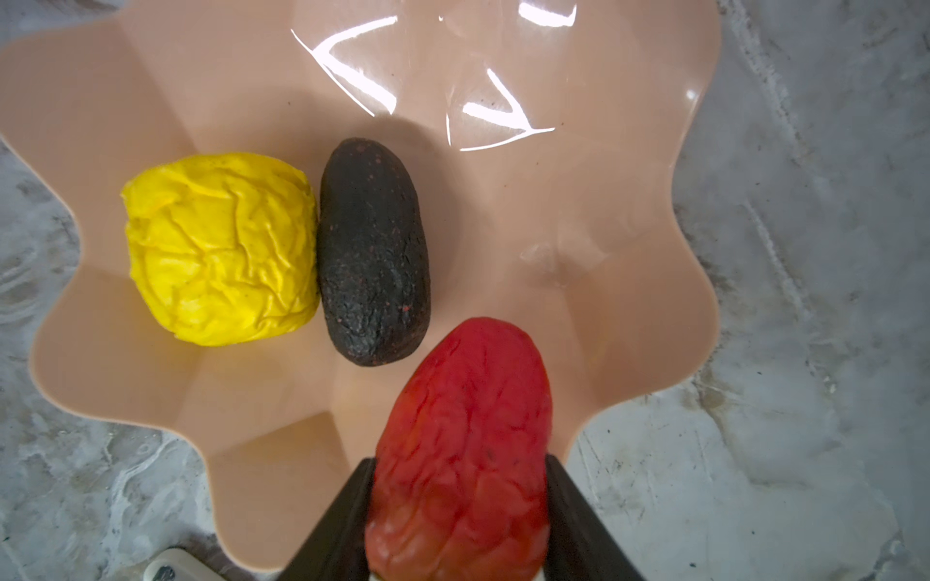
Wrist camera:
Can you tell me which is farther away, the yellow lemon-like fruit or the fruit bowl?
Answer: The fruit bowl.
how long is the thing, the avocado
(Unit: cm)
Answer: 8.9 cm.
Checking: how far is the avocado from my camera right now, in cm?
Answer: 12.5 cm.
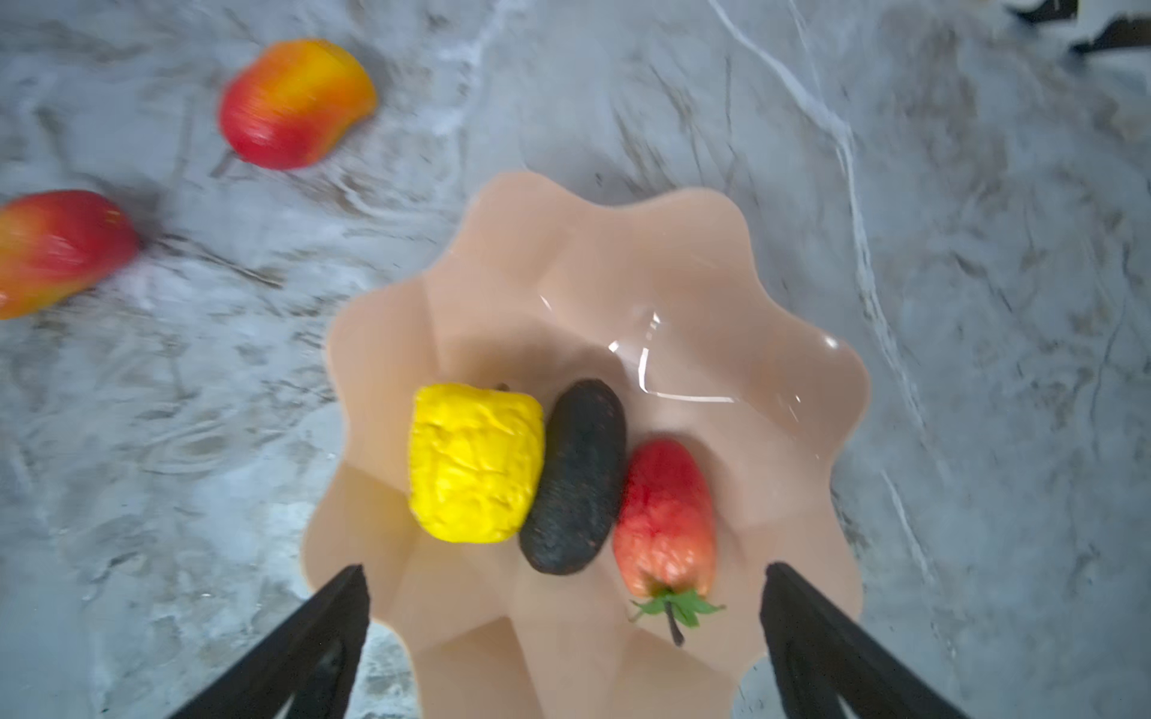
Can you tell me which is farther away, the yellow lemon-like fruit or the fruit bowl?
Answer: The fruit bowl.
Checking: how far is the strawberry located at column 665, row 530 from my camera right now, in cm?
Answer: 18.2 cm.
